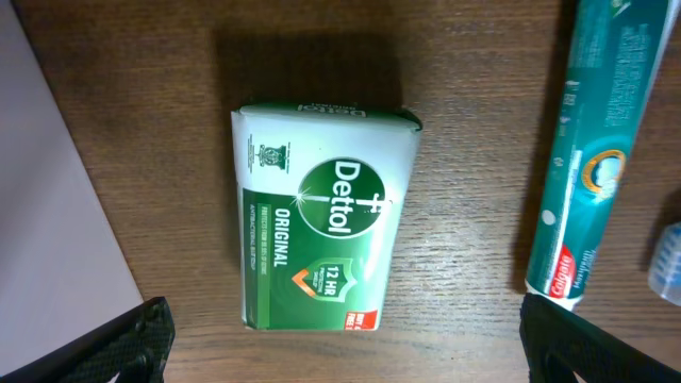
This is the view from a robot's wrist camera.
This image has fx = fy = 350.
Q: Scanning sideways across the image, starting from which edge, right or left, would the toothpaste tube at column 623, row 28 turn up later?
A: Left
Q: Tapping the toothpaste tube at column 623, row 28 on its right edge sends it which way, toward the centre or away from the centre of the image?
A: Toward the centre
